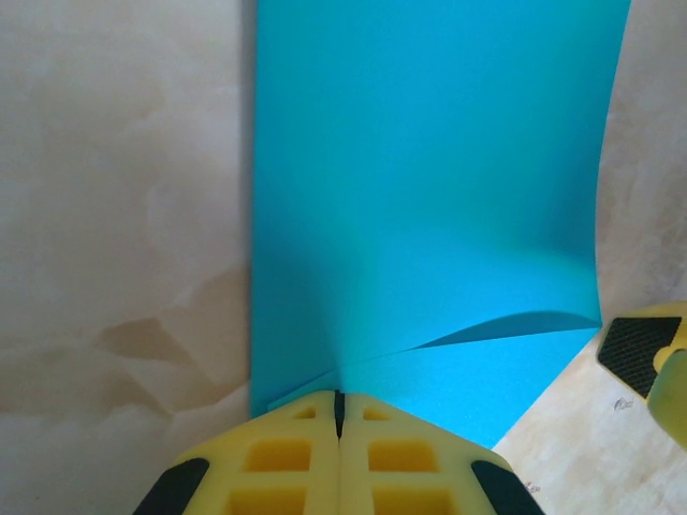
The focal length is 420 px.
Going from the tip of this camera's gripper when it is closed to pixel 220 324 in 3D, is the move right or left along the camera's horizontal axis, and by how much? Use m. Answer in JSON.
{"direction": "left", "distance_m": 0.022}

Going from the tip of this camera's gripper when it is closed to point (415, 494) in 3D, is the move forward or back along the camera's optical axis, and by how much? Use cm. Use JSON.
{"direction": "back", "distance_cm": 3.5}

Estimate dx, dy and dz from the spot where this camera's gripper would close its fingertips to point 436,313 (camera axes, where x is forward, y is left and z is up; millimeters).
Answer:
(9, -23, 21)

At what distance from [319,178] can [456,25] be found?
0.042 meters

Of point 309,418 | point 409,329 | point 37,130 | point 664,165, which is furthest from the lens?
point 664,165

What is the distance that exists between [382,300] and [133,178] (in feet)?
0.181

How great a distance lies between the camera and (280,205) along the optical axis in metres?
0.077

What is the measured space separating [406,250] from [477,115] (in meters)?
0.034

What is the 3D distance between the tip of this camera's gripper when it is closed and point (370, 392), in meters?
0.010

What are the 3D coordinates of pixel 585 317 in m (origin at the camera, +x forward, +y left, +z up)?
(0.134, -0.080, -0.018)

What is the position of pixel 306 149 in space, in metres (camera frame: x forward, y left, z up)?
(0.076, 0.005, 0.020)

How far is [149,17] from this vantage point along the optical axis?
60 millimetres

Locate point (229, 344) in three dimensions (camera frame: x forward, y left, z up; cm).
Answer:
(7.9, 2.0, -1.6)

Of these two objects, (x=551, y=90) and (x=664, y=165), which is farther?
(x=664, y=165)

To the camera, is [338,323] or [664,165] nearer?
[338,323]

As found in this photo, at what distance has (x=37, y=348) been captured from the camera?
0.211 ft

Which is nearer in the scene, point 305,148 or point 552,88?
point 305,148

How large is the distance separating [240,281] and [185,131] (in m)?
0.027

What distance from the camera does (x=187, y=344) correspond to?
0.076 m

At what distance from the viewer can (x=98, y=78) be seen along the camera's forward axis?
0.059 meters

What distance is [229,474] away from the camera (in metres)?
0.060

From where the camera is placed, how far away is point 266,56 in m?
0.069

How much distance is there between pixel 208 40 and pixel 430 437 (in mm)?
73

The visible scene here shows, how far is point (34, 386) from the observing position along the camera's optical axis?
6.6 cm

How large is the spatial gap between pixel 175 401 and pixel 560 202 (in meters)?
0.106

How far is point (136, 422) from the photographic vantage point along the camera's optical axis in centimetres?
7.5

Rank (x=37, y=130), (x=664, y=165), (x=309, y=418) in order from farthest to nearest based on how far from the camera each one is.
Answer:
(x=664, y=165) → (x=309, y=418) → (x=37, y=130)
